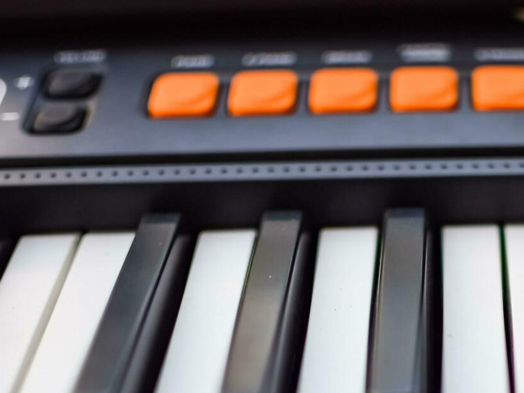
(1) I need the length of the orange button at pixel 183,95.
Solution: 1.8 cm
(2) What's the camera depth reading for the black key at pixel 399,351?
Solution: 27.2 cm
